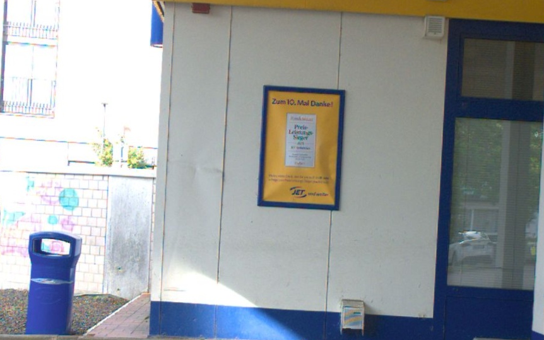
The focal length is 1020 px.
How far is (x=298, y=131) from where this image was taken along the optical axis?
926 cm

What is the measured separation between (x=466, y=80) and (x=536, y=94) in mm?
688

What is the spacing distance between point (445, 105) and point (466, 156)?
490 millimetres

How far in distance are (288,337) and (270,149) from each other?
1.64m

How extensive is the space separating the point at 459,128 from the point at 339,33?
137cm

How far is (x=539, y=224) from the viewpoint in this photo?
9331 millimetres

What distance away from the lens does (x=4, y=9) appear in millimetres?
39442

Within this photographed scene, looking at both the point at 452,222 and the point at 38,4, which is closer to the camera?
the point at 452,222

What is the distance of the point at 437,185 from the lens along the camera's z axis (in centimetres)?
928

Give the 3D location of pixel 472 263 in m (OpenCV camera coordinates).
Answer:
(1.84, 0.82, 9.36)

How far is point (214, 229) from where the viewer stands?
9.23 m

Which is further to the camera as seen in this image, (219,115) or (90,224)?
(90,224)

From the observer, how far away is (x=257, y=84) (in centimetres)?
929

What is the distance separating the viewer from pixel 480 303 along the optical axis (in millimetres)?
9281

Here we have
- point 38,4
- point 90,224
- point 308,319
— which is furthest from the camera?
point 38,4

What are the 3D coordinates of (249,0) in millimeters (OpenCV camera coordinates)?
(-199, -1452, 9236)

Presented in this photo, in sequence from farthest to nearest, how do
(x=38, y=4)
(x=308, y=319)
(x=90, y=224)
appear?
(x=38, y=4) > (x=90, y=224) > (x=308, y=319)

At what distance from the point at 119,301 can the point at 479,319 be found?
6.13 meters

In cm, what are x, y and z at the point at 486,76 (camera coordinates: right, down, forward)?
(197, -81, 942)

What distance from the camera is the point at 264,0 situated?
9230 mm

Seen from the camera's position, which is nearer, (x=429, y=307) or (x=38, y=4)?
(x=429, y=307)

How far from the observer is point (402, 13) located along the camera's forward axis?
30.2 feet

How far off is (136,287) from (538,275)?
6397mm
